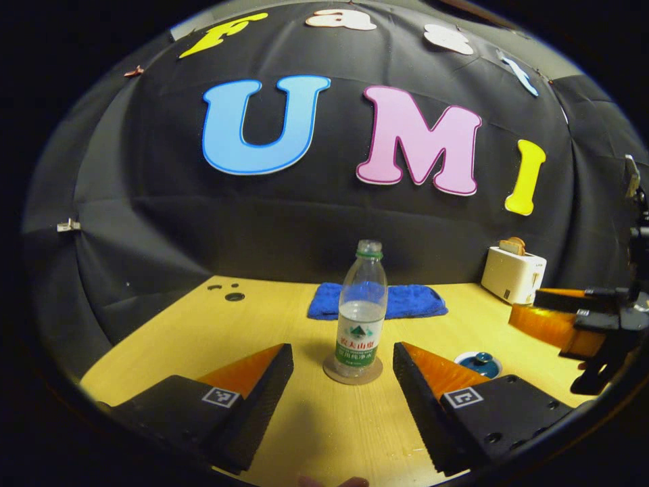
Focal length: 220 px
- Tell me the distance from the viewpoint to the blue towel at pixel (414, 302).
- About 52.0 cm
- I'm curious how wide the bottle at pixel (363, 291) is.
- About 5.7 cm
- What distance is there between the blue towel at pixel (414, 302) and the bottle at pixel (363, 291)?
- About 32.9 cm
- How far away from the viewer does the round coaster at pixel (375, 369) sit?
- About 29.4 cm
